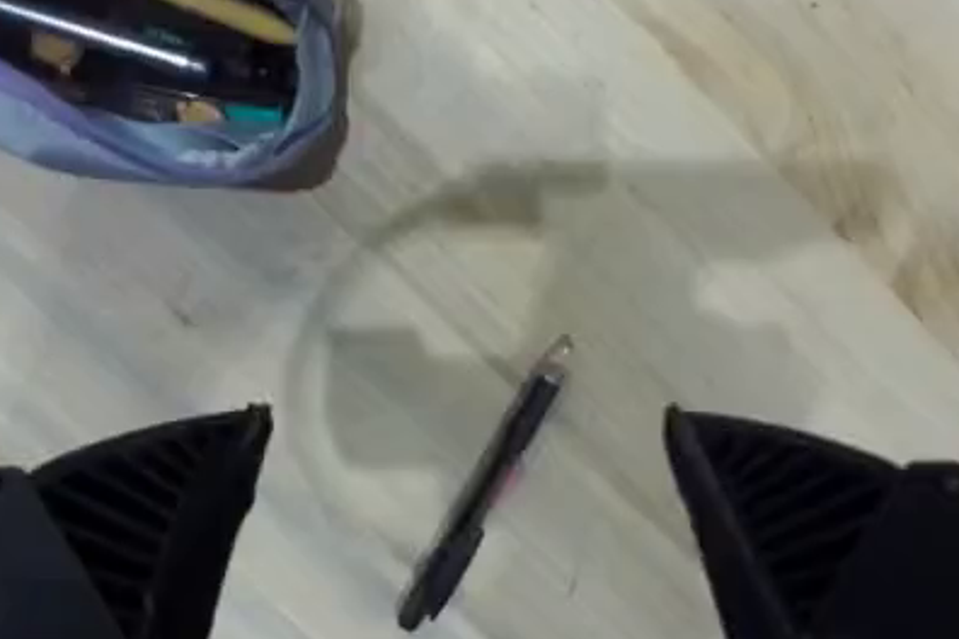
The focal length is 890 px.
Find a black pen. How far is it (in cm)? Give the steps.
Pixel: (490, 485)
Opposite edges: (407, 631), (570, 339)
Apparent size = √((570 − 407)² + (631 − 339)²) = 334 px
Actual size ≈ 14.7 cm
Distance = focal length × actual size ÷ apparent size = 890 × 14.7 ÷ 334 = 39.2 cm
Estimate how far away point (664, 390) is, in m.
0.370
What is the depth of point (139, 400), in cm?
37.9
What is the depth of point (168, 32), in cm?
32.3
